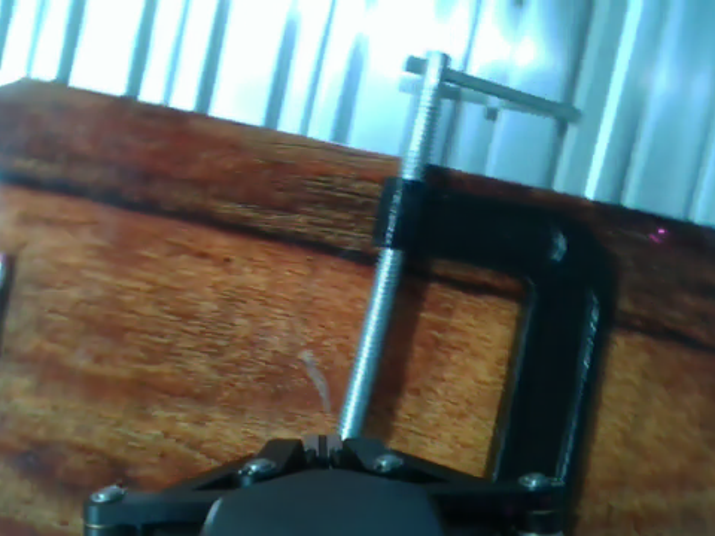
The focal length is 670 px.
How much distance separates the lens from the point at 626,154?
34.9 centimetres

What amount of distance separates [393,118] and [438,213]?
6.0cm

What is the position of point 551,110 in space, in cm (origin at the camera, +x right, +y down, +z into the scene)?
(10.0, -8.1, 35.1)

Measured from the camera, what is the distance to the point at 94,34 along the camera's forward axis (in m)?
0.371

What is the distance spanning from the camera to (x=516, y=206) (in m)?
0.339

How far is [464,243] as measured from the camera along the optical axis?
1.115 feet

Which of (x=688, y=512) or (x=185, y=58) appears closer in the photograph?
(x=688, y=512)

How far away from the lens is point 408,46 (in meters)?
0.357

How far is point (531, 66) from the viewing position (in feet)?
1.152

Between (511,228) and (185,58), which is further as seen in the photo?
(185,58)

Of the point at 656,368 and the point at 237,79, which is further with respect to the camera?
the point at 237,79

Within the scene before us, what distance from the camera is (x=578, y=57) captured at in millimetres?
348

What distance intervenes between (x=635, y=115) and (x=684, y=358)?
124 millimetres

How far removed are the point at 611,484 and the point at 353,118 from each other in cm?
22.8

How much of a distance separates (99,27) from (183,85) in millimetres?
59

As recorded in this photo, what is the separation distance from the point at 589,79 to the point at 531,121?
0.035 meters

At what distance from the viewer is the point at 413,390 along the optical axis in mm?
346

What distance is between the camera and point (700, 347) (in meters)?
0.336

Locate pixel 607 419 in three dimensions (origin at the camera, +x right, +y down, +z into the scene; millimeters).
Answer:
(123, 75, 339)

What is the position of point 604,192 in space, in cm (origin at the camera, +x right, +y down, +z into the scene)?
(12.7, -3.9, 35.1)

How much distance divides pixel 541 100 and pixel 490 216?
0.067 m
